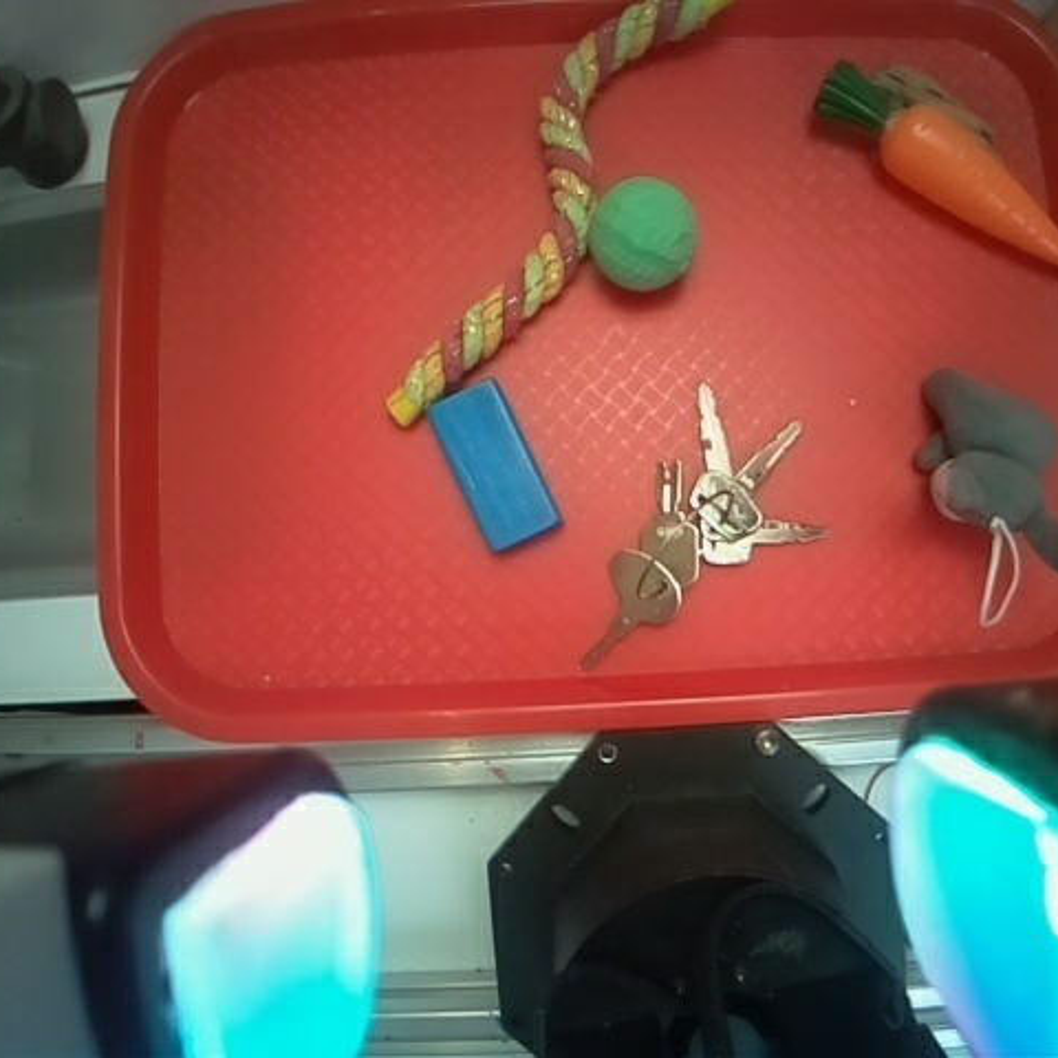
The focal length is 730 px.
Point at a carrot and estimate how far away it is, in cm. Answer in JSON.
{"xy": [931, 153], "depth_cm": 30.3}
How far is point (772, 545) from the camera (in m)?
0.314
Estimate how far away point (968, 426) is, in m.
0.301
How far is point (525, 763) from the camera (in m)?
0.311
